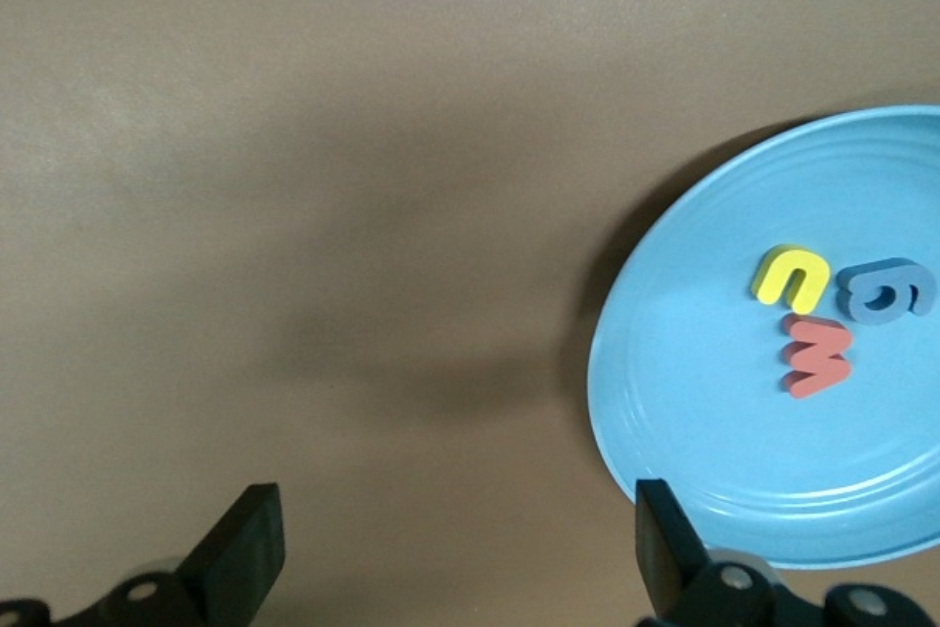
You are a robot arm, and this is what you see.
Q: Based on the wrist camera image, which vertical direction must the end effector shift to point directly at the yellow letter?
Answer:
up
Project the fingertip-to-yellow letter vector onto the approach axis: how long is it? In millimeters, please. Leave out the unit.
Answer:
73
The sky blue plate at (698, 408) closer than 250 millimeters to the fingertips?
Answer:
yep
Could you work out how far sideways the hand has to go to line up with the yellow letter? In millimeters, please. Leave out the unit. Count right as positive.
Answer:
+124
